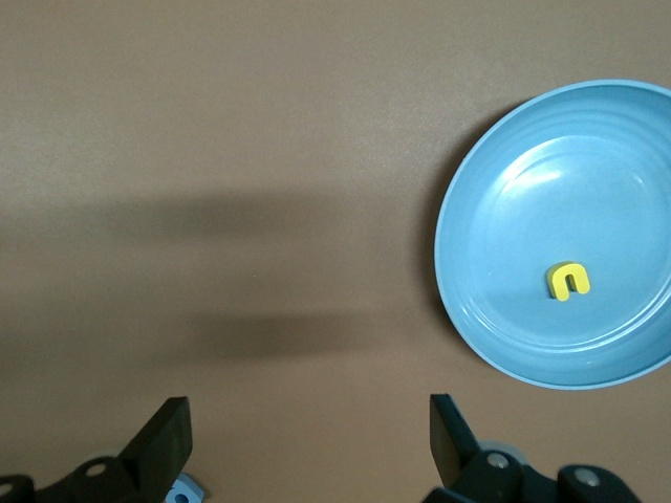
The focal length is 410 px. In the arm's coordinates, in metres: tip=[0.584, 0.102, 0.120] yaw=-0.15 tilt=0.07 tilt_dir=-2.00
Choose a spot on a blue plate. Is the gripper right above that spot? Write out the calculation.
Blue plate: pixel (564, 182)
Where the gripper would land: (324, 305)
Error right in the picture ≈ 0.159 m
Error up in the picture ≈ 0.084 m
Picture right, in the arm's axes = (cos(yaw), sin(yaw)) = (cos(-0.15), sin(-0.15)) = (0.989, -0.149)
Picture up, in the arm's axes = (-sin(yaw), cos(yaw)) = (0.149, 0.989)
Move = error right × picture right + error up × picture up = 0.159 × (0.989, -0.149) + 0.084 × (0.149, 0.989) = (0.170, 0.059) m
New position = tip + move = (0.584, 0.102) + (0.170, 0.059) = (0.754, 0.161) m
Distance to move = √(0.170² + 0.059²) = 0.180 m
Lined up (within 0.02 m)? 0.180 ≥ 0.02, so no
